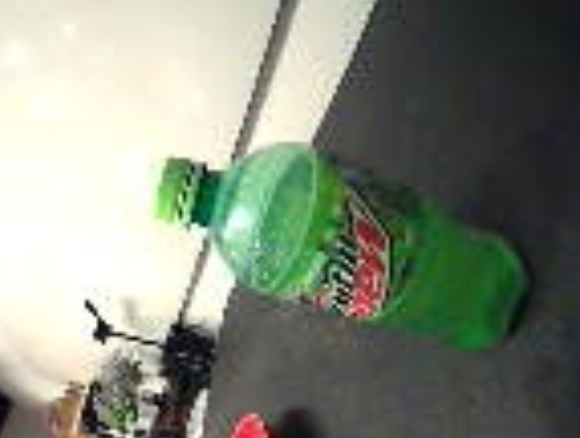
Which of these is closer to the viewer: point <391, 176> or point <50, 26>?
point <391, 176>
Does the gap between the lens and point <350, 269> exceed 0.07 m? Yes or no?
yes
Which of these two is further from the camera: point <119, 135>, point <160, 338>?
point <160, 338>
